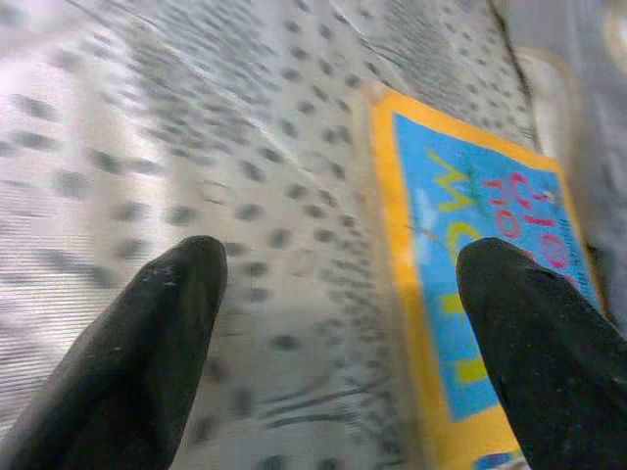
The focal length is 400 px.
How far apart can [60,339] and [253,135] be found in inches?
3.34

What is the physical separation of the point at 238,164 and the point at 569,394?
0.356 feet

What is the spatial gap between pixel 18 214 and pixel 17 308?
23mm

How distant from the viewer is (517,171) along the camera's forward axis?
22.1 cm

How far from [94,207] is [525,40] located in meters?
0.313

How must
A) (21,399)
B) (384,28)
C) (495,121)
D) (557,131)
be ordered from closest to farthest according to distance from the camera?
1. (21,399)
2. (384,28)
3. (495,121)
4. (557,131)

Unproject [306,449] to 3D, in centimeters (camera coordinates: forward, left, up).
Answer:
(11.2, 0.3, -6.1)

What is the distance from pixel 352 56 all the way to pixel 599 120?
7.28 inches

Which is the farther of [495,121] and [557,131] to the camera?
[557,131]

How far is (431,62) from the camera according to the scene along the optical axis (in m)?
0.213

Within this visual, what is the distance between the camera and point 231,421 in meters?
0.104

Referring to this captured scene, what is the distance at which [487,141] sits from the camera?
21.4 cm

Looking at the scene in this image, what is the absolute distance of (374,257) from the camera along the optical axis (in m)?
0.147

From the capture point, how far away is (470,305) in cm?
9.3

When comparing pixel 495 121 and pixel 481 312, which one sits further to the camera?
pixel 495 121

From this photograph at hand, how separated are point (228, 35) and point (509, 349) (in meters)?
0.141

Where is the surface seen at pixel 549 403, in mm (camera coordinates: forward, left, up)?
(65, -38, -28)

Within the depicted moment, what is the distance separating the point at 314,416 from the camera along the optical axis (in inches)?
4.57

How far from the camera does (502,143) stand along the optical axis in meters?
0.223

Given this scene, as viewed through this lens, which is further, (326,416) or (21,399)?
(326,416)

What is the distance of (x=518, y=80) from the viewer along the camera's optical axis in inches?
10.52

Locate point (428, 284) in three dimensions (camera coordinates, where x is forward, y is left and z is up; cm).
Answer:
(15.3, -4.3, -2.0)

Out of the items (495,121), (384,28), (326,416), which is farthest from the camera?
(495,121)
